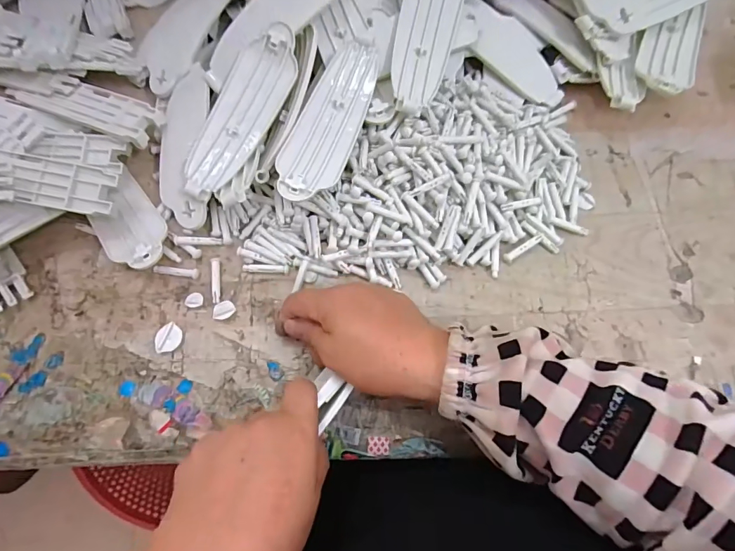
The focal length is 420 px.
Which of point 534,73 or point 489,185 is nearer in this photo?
point 489,185

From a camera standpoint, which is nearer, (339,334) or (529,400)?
(529,400)

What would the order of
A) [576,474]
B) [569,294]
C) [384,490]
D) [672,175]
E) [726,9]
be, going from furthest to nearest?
[726,9] > [672,175] > [569,294] > [384,490] > [576,474]

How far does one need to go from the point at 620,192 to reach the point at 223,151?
35.8 cm

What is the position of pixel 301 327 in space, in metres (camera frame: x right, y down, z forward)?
(-0.048, 0.038, 0.311)

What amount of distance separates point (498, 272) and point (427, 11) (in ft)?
0.795

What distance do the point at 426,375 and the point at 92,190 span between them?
0.311m

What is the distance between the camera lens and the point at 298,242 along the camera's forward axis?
1.205 feet

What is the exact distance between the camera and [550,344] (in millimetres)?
260

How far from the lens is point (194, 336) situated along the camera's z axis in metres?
0.349

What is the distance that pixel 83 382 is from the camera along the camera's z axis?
335 millimetres

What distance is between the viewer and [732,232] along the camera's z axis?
1.212ft

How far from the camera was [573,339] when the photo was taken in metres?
0.340

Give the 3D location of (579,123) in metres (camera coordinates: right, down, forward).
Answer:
(0.207, -0.149, 0.414)

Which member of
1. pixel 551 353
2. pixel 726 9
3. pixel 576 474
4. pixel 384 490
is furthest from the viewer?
pixel 726 9

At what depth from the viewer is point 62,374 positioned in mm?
338

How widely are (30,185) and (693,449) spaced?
1.571 feet

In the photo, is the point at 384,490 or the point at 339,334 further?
the point at 384,490

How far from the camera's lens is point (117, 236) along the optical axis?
0.360m

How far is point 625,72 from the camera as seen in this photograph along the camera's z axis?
15.73 inches

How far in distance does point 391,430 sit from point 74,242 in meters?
0.324

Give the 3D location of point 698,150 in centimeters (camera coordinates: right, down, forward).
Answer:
(31.6, -11.9, 40.5)

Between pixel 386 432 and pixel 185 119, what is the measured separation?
0.322 m
